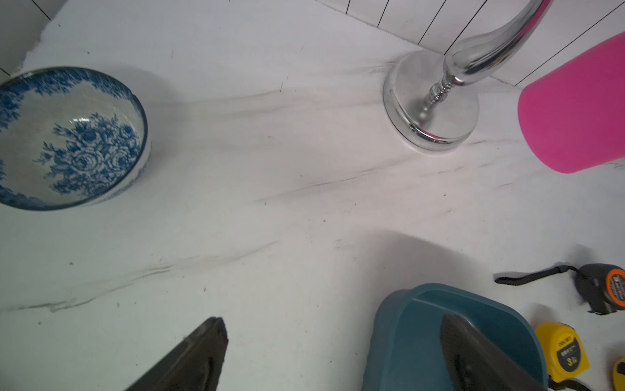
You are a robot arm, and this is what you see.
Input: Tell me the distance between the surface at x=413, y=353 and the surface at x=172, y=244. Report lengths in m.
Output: 0.277 m.
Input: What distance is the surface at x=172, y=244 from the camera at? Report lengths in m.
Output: 0.233 m.
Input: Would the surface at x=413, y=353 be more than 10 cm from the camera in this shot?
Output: Yes.
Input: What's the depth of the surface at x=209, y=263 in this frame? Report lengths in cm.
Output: 23.5 cm.
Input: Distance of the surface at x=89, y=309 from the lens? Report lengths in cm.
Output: 21.1 cm.
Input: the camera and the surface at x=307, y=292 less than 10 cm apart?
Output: No.
